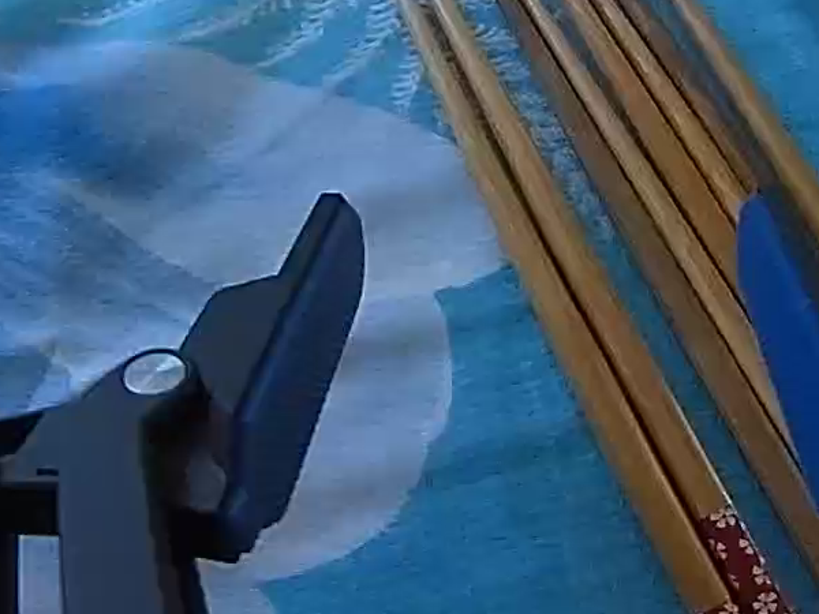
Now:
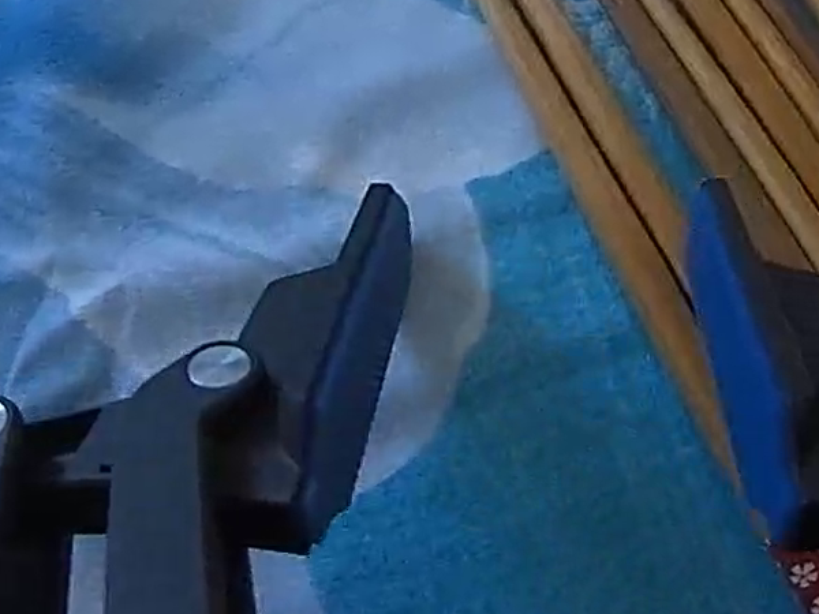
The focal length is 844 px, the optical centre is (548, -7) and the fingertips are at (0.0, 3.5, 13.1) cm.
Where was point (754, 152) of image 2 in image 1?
[698, 275]
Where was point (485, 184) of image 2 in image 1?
[452, 294]
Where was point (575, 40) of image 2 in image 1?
[540, 163]
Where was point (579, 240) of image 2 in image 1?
[534, 348]
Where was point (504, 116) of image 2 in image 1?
[472, 232]
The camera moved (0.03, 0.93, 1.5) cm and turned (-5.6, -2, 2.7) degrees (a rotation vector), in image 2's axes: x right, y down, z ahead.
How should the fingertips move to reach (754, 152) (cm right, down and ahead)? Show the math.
In image 1: (698, 275)
Lens distortion: too large to triangulate
Depth ≈ 14.2 cm
Right of the camera ≈ 3.6 cm
Down from the camera ≈ 2.8 cm
Offset = (right, down, depth) − fingertips = (3.6, 2.8, 14.2) − (0.0, 3.5, 13.1) = (3.6, -0.7, 1.1) cm
Is that point where the fingertips would close? maybe
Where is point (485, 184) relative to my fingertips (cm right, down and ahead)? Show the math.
In image 1: (452, 294)
Lens distortion: too large to triangulate
Depth ≈ 13.4 cm
Right of the camera = (x − centre x) × depth / focal length = (485 − 548) × 13.4 / 844 = -1.0 cm
Down from the camera = (y − centre y) × depth / focal length = (184 − (-7)) × 13.4 / 844 = 3.0 cm
Offset = (right, down, depth) − fingertips = (-1.0, 3.0, 13.4) − (0.0, 3.5, 13.1) = (-1.0, -0.5, 0.3) cm
Is that point where the fingertips would close? yes
